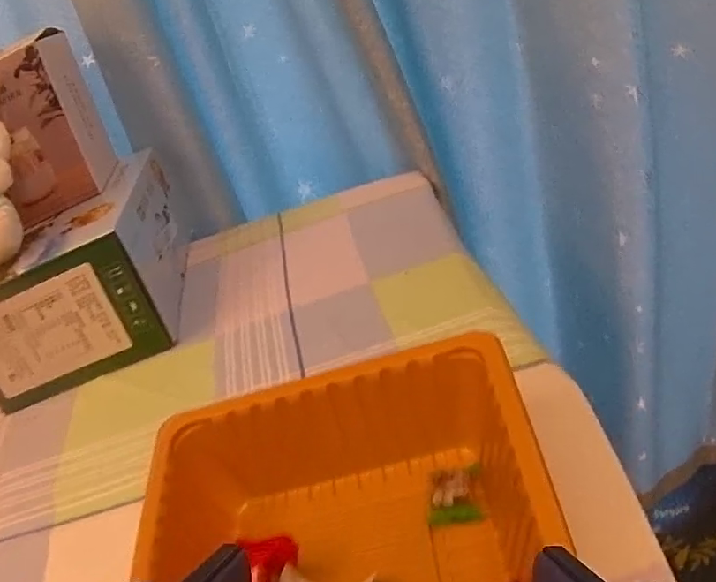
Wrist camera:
Prompt: Camera distance of point 636,421?
Response: 98.4 cm

Prompt: What's the difference between how far point 430,94 is and how far point 339,487 is from the camera?
Response: 37.8 cm

Prompt: What depth would a depth sensor at the camera report for point 5,441?
Response: 56.5 cm

Prompt: In this picture, how far from the camera is point 0,191?
Response: 55.9 cm

Prompt: Please estimate how far point 636,421 lies from point 0,191.
Response: 94.1 cm

Prompt: Need the farther of point 620,66 and point 444,415 from the camera.
Response: point 620,66

Prompt: Say how far point 430,94 is from point 339,487.
Response: 53.4 cm

